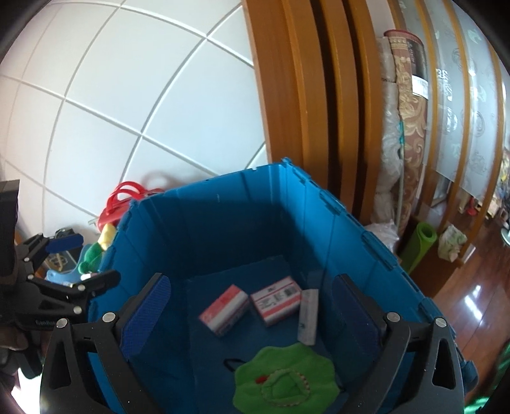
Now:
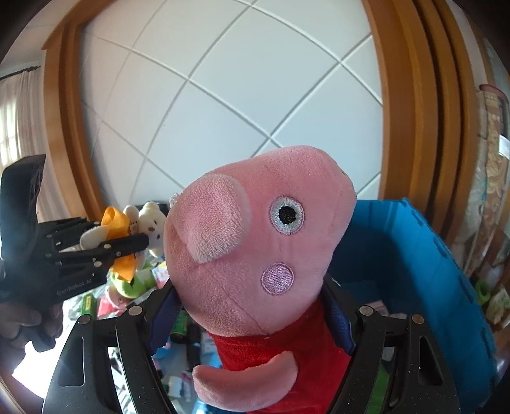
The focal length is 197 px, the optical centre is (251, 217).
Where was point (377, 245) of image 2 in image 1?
[268, 217]
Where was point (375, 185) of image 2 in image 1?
[262, 156]
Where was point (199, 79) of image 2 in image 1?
[72, 96]
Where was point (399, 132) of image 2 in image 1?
[275, 91]
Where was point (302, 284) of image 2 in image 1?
moved
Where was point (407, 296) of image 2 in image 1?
[313, 268]
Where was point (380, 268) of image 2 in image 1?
[282, 241]
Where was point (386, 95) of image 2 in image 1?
[255, 56]
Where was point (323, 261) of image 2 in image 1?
moved
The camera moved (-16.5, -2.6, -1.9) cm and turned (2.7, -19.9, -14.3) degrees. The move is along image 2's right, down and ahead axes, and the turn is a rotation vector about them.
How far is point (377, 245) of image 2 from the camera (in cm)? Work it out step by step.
In image 1: (268, 217)
Lens distortion: too large to triangulate
Estimated depth ≈ 51.3 cm
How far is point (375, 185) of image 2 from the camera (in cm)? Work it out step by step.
In image 1: (262, 156)
Lens distortion: too large to triangulate
Estimated depth ≈ 70.8 cm
